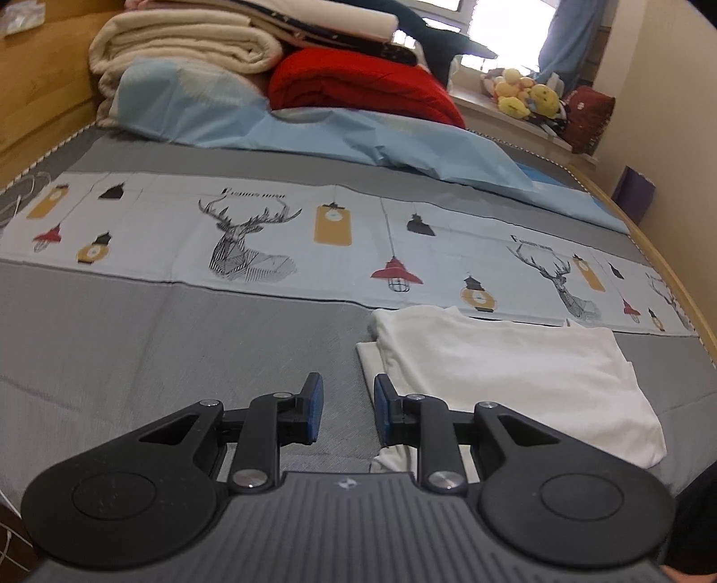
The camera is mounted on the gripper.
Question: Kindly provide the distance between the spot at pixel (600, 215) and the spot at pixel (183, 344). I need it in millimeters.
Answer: 1244 millimeters

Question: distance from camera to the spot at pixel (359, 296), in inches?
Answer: 17.2 inches

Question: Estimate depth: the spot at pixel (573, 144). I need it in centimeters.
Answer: 119.6 centimeters

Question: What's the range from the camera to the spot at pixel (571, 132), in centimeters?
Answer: 119.1 centimeters

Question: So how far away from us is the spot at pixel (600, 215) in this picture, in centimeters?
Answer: 90.1 centimeters

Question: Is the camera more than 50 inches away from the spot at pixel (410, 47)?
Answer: no

